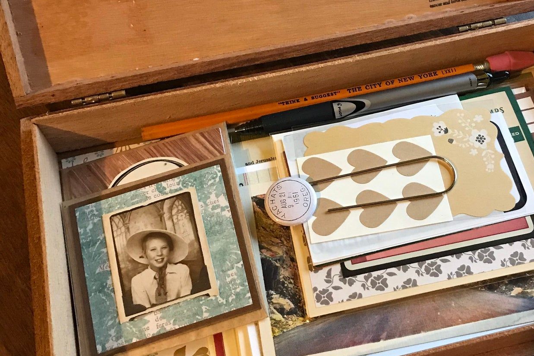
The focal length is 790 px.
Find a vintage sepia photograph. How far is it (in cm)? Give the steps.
Position in the image: (159, 255)
Edge pixels: (138, 315), (179, 192)
Size in pixels = √((179 − 138)² + (315 − 192)²) = 130 px
Physical size ≈ 5.8 cm
Distance from the camera = focal length × physical size / size in pixels = 790 × 5.8 / 130 = 35.2 cm
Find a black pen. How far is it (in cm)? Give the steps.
Position in the image: (369, 103)
Edge pixels: (231, 132), (509, 73)
Size in pixels = √((509 − 231)² + (132 − 73)²) = 284 px
Physical size ≈ 13.9 cm
Distance from the camera = focal length × physical size / size in pixels = 790 × 13.9 / 284 = 38.7 cm
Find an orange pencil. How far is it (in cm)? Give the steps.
Position in the image: (303, 101)
Edge pixels: (141, 133), (533, 54)
Size in pixels = √((533 − 141)² + (133 − 54)²) = 400 px
Physical size ≈ 19.7 cm
Distance from the camera = focal length × physical size / size in pixels = 790 × 19.7 / 400 = 38.9 cm
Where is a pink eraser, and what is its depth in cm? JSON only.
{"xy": [512, 61], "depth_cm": 39.4}
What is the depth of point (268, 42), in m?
0.374
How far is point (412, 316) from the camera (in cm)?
34.9
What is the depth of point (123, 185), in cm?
36.3
